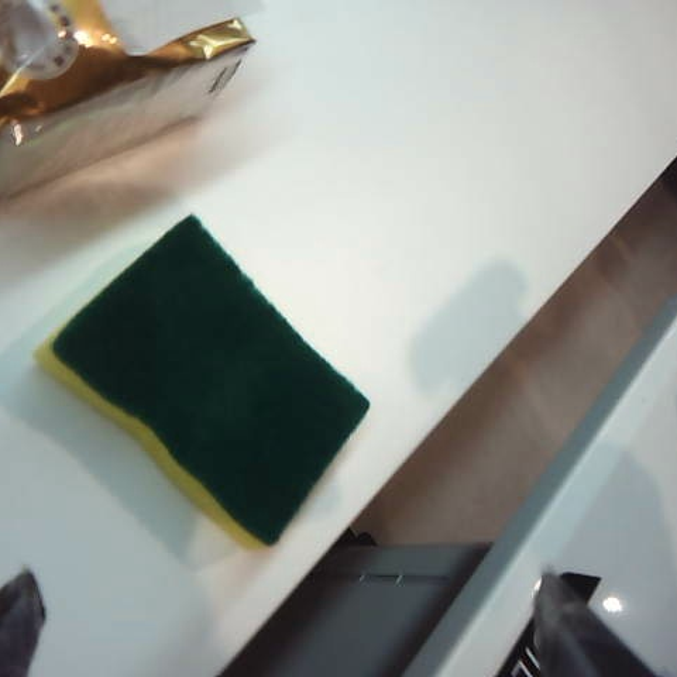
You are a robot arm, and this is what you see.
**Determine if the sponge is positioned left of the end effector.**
Yep

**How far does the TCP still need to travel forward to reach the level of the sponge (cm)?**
12.4 cm

